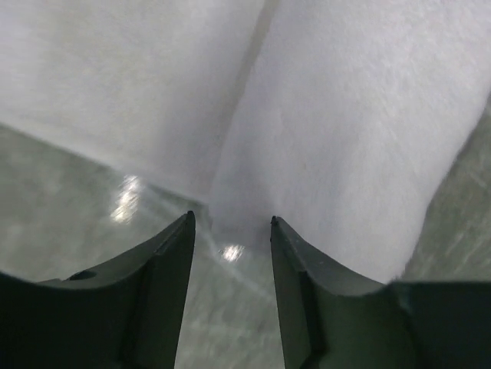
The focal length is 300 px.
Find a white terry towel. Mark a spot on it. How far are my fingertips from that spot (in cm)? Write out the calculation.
Where the fingertips would meet: at (232, 222), depth ≈ 14.9 cm
White terry towel: at (362, 101), depth ≈ 14.9 cm
Forward = object depth - fingertip depth = 14.9 - 14.9 = 0.0 cm
Right of the fingertips ≈ 6.5 cm
Down from the fingertips ≈ -6.0 cm
Straight-line distance = √(forward² + right² + down²) = √(0.0² + 6.5² + (-6.0)²) = 8.8 cm
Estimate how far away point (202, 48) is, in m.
0.169
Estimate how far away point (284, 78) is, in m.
0.153
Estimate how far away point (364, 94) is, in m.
0.148
